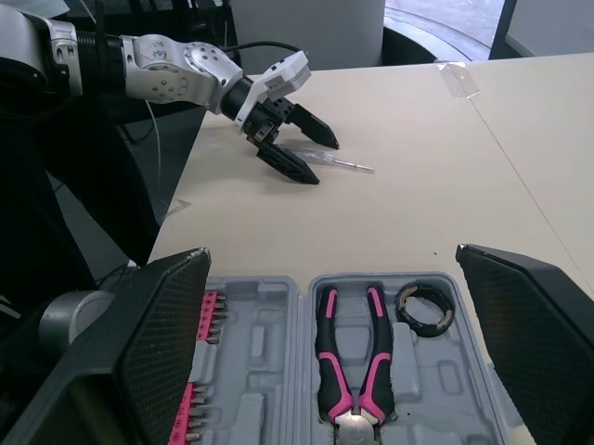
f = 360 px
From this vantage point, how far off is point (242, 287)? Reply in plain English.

From where the picture was taken, point (242, 287) is about 31.5 cm away.

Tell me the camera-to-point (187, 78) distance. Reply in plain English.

The depth of point (187, 78) is 39.4 cm.

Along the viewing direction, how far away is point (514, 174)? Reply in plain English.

The distance between the lens and point (514, 174) is 42.0 cm.

